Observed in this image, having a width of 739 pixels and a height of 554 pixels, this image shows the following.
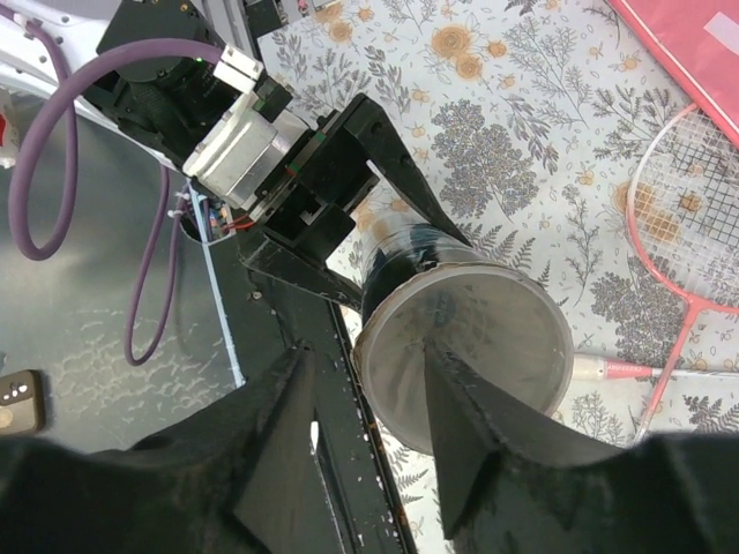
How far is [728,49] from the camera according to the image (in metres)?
0.508

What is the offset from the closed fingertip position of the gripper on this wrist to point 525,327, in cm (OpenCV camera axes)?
(5.1, -0.4, 1.4)

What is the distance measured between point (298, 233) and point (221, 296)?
29.5cm

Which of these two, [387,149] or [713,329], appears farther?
[713,329]

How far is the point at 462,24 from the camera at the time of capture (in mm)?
601

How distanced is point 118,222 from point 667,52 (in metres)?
0.675

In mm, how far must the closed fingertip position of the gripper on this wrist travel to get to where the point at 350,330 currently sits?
412

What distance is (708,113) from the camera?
1.658 ft

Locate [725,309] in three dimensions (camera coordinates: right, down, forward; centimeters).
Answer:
(33.9, 3.1, 46.9)

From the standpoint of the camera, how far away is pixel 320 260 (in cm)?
36.4

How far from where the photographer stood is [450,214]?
56.0 centimetres

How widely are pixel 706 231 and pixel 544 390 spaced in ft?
1.472

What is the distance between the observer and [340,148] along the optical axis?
0.290 meters

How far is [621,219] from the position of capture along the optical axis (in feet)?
1.712

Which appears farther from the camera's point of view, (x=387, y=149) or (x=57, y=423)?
(x=57, y=423)

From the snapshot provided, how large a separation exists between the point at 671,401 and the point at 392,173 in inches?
14.97

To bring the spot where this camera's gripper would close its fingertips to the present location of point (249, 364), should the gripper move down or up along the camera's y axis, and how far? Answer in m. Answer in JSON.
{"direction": "down", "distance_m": 0.079}

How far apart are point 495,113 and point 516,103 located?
0.026 metres

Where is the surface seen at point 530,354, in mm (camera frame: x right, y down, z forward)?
(53, 26, 164)

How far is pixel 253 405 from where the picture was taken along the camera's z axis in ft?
0.296

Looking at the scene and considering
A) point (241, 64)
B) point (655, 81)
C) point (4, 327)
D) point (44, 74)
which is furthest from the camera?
point (4, 327)

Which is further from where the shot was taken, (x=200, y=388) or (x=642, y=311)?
(x=200, y=388)

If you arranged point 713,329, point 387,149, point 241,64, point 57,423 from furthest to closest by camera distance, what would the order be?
point 57,423, point 713,329, point 387,149, point 241,64

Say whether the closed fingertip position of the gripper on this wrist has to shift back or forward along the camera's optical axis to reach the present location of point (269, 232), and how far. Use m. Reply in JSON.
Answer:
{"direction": "forward", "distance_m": 0.161}

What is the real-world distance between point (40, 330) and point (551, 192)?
0.649 metres

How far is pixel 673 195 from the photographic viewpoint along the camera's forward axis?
51.1cm

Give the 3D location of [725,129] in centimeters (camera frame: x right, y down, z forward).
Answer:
(35.7, -14.8, 49.5)
